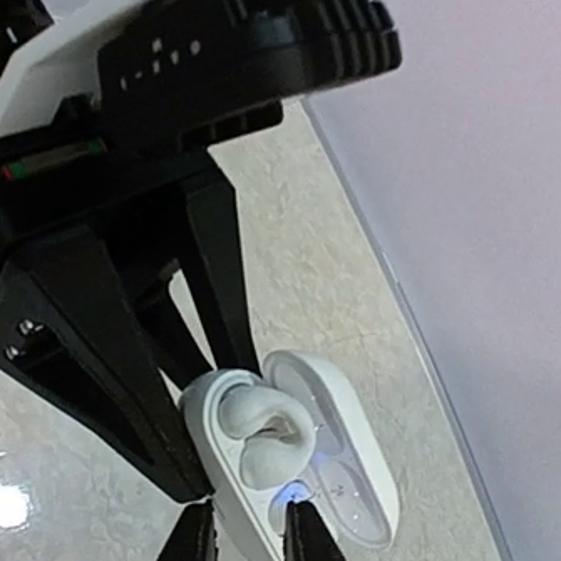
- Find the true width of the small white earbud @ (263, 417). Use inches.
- roughly 0.7 inches
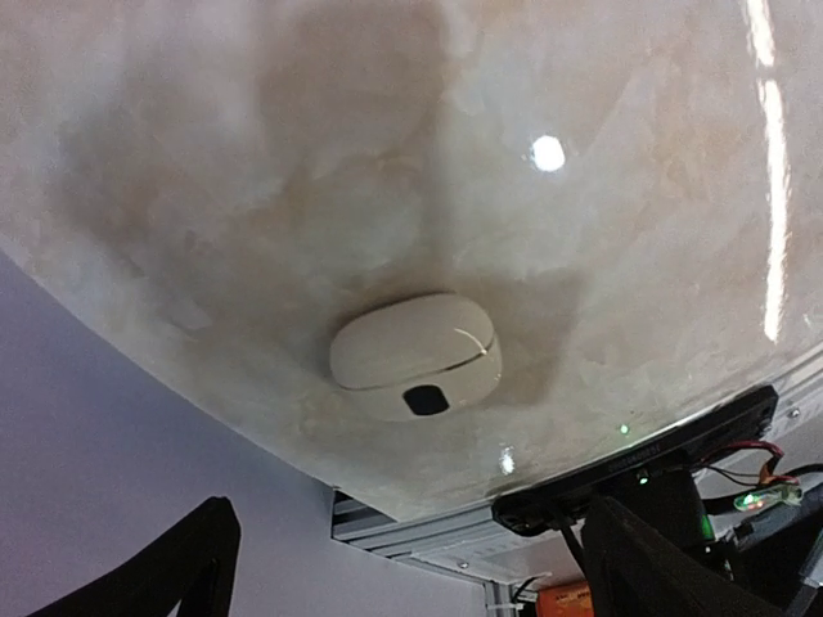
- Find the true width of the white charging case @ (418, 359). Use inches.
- roughly 2.0 inches
